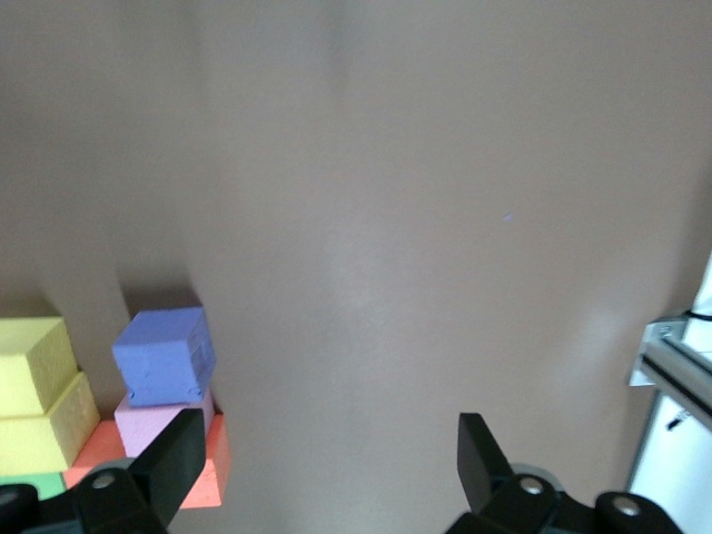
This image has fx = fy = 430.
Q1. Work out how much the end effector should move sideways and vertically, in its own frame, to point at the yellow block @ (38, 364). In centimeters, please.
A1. In the tool frame, pointing the fingers straight at the yellow block @ (38, 364) calls for a shift of 25.1 cm left and 2.9 cm down.

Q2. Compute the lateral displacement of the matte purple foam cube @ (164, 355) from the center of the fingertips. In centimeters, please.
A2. For the matte purple foam cube @ (164, 355): 14.5 cm left.

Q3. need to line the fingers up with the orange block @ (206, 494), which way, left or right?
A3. Left.

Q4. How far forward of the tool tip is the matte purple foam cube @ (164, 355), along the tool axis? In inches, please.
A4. Close to 6.9 in.

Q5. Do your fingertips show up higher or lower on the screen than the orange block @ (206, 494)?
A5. The fingertips are higher in the picture.

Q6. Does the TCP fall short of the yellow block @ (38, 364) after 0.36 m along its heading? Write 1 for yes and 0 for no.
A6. 0

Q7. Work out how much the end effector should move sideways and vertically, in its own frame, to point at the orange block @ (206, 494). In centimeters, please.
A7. In the end effector's frame, pointing the fingers straight at the orange block @ (206, 494) calls for a shift of 12.9 cm left and 15.9 cm down.

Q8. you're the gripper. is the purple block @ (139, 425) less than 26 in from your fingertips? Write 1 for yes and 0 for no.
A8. 1

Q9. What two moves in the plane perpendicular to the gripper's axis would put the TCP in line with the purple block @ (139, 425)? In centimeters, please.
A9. To center the purple block @ (139, 425) on the tool axis, the gripper moves 17.5 cm left and 8.4 cm down.

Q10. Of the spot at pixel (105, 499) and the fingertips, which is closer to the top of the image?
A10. The fingertips are closer to the top edge than the spot at pixel (105, 499).

